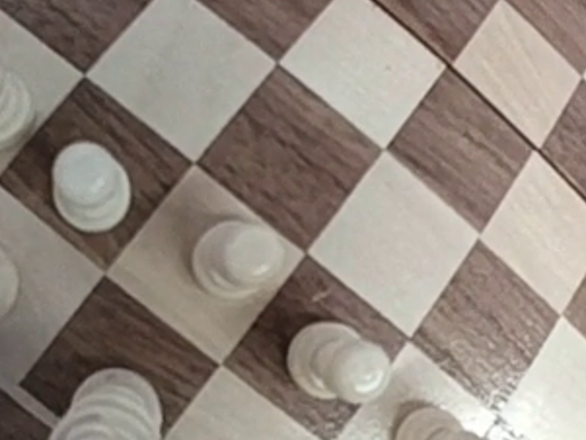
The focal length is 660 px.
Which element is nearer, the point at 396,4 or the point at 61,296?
the point at 61,296

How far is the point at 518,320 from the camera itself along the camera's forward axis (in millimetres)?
151

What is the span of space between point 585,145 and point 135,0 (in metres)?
0.118

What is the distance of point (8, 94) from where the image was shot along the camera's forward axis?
0.112 metres

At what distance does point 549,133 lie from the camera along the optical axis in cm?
15.9

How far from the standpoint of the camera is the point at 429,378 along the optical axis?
5.65 inches

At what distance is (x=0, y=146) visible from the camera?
0.124 metres

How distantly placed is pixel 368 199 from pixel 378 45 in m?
0.037

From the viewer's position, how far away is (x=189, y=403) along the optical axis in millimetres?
131

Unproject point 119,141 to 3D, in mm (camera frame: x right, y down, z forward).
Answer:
(-36, -17, 134)

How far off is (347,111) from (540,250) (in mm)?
58

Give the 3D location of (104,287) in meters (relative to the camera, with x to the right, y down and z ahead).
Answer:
(-0.039, 0.014, 0.130)

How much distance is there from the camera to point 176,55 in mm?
138

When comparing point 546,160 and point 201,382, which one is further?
point 546,160

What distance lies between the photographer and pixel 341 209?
14.3 centimetres

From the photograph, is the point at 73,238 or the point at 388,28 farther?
the point at 388,28

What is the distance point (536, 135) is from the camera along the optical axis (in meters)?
0.158

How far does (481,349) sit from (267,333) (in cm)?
5.1

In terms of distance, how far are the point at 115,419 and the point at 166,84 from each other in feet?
0.254

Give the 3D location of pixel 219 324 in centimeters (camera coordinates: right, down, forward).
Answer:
(-1.5, 2.2, 13.4)

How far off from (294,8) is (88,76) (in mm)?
49
